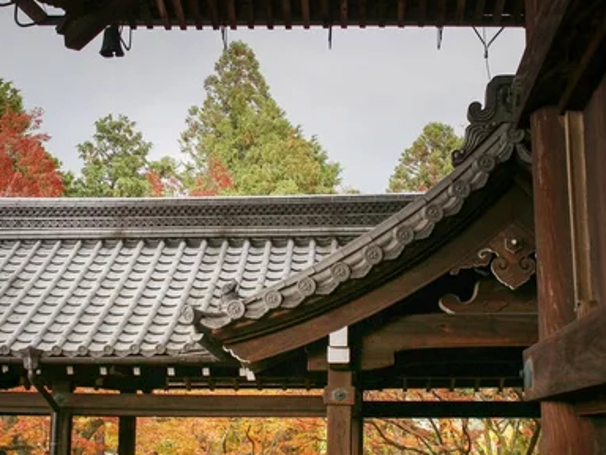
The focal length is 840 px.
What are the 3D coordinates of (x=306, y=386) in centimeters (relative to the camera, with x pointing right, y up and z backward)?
(4, -169, -896)

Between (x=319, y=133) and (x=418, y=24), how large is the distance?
2009 inches

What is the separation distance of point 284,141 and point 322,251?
2257 cm

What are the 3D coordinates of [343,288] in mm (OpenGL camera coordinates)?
(231, -350, -4862)

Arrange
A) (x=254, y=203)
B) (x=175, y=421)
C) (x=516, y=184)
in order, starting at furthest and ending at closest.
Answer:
(x=175, y=421)
(x=254, y=203)
(x=516, y=184)

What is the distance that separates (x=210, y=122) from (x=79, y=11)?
95.2 feet

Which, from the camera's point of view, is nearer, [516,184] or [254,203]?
[516,184]

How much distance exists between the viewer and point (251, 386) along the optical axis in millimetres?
8897

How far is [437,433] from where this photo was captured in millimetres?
14385

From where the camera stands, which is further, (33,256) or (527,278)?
(33,256)

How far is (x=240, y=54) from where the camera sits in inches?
1311

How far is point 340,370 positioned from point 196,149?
93.9 feet

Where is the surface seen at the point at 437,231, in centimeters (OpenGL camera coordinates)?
(74, -2, -468)

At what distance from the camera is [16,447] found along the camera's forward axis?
14.1 meters

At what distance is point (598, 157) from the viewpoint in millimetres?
2558

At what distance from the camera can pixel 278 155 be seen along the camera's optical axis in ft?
101

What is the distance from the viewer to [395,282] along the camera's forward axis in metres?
4.90

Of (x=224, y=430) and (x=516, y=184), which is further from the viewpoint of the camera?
(x=224, y=430)

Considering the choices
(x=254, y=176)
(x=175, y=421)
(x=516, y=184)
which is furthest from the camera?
(x=254, y=176)

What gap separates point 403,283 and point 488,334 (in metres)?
0.60

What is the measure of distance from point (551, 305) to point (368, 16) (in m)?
2.33

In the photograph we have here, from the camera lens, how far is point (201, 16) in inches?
181

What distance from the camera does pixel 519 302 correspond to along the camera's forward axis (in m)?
5.02
